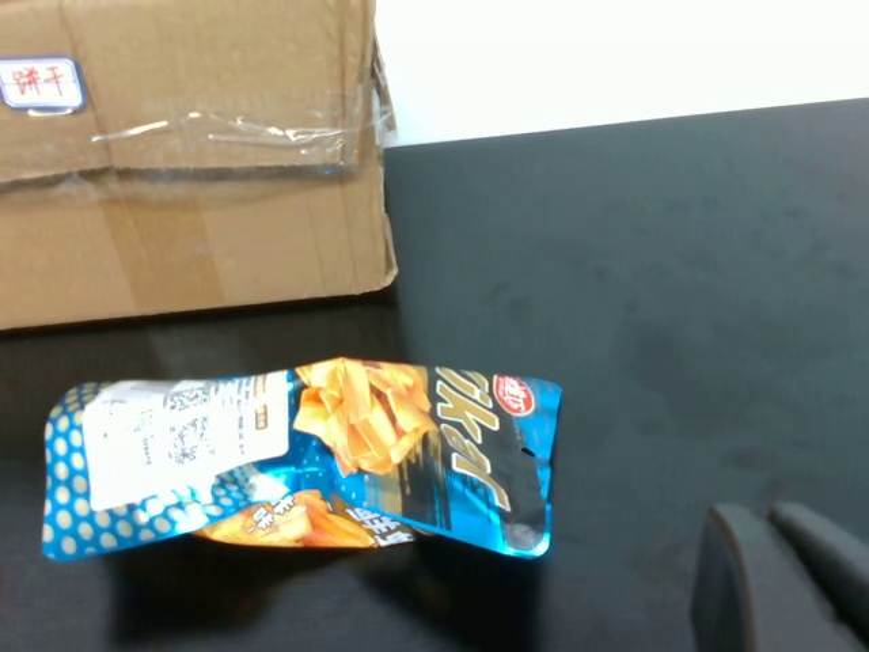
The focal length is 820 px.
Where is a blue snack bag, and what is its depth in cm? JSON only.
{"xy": [304, 462], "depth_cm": 35.9}
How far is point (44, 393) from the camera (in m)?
0.44
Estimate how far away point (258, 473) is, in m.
0.35
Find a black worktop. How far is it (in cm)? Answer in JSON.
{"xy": [638, 272], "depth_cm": 49.8}
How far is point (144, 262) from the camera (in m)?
0.46
